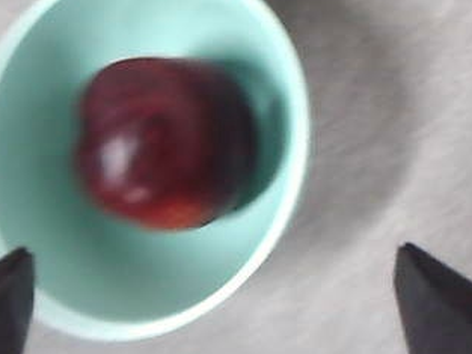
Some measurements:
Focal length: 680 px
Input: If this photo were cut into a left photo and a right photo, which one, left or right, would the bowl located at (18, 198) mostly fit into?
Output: left
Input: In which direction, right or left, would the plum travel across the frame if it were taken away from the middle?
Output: left
